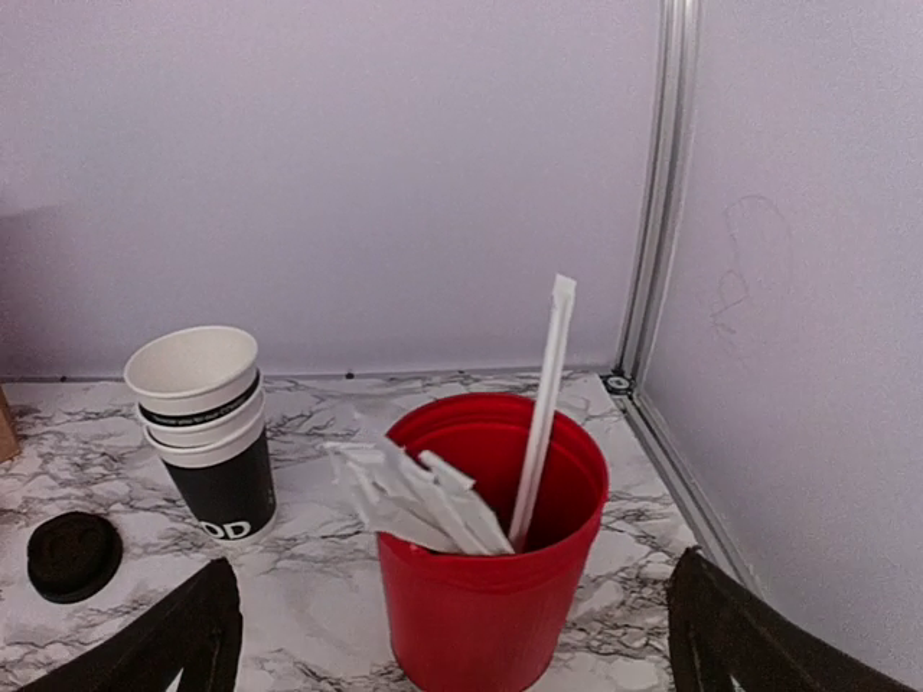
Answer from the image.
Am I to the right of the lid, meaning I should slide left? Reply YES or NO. YES
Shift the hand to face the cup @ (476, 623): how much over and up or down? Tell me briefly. 1.0cm right and 9.9cm down, roughly.
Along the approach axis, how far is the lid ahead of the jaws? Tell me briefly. Approximately 12.7cm.
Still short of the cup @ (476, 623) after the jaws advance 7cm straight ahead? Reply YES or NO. NO
